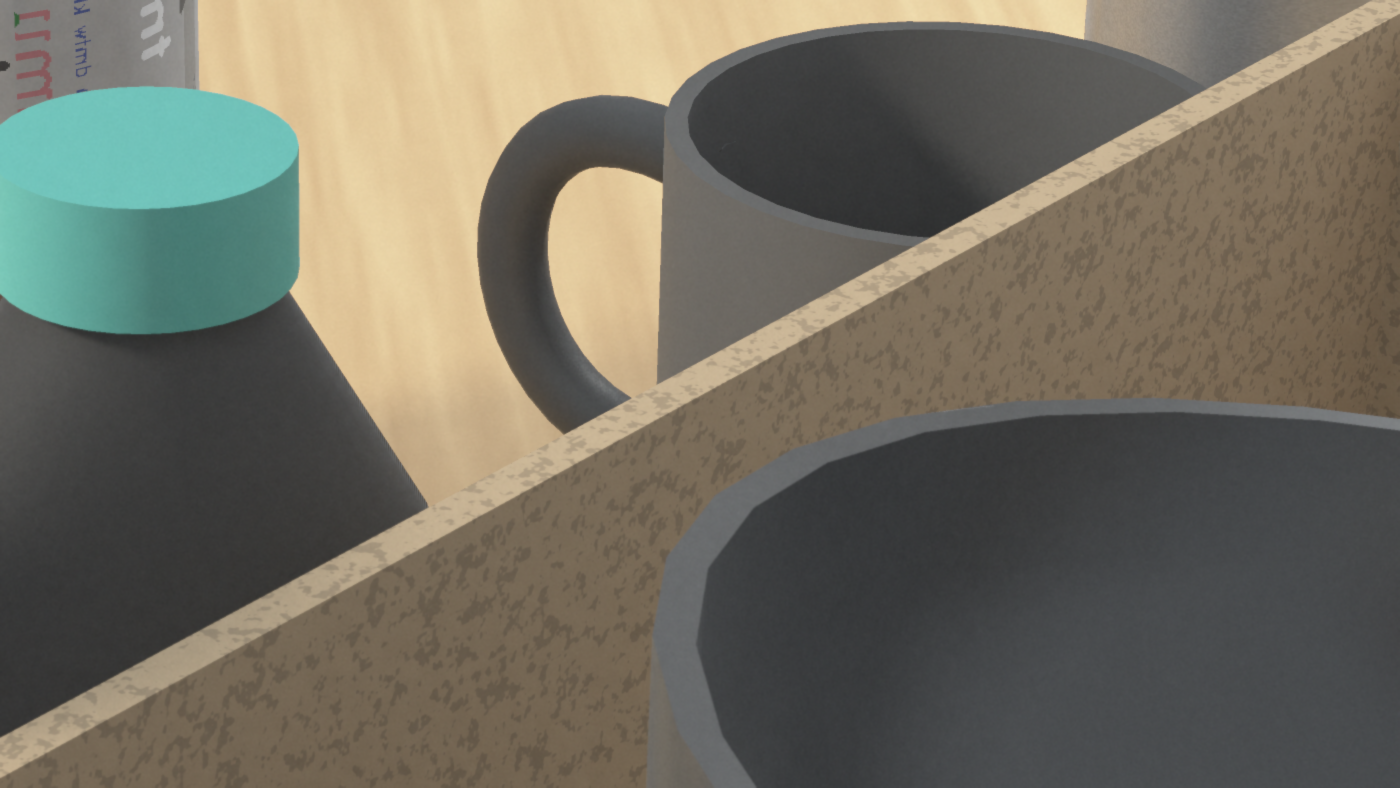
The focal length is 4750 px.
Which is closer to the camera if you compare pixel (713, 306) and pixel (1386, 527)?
pixel (1386, 527)
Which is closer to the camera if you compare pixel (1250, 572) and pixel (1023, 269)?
pixel (1250, 572)
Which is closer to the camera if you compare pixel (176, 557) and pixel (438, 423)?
pixel (176, 557)
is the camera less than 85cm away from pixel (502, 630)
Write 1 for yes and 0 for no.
1
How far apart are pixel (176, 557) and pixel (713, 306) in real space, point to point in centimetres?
about 16.4cm
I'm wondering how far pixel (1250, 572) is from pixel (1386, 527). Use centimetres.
about 1.3cm
